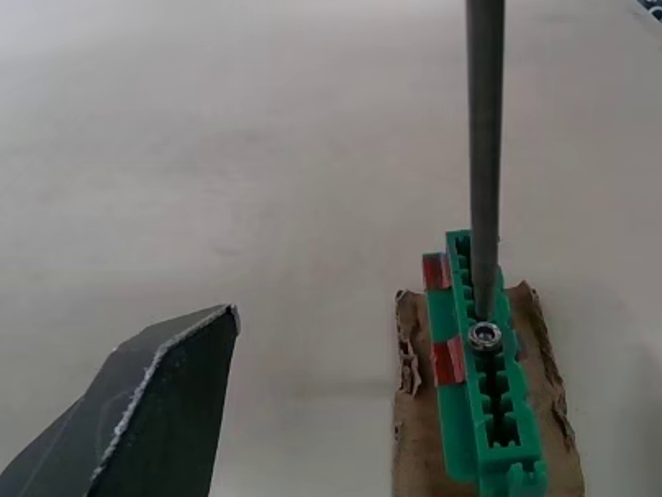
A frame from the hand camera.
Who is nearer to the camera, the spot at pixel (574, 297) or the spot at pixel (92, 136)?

spot at pixel (574, 297)

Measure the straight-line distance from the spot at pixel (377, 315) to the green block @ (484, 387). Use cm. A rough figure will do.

3

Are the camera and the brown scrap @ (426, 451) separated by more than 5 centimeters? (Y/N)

Y

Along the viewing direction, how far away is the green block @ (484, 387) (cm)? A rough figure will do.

9

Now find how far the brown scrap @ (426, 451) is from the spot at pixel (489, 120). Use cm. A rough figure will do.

5

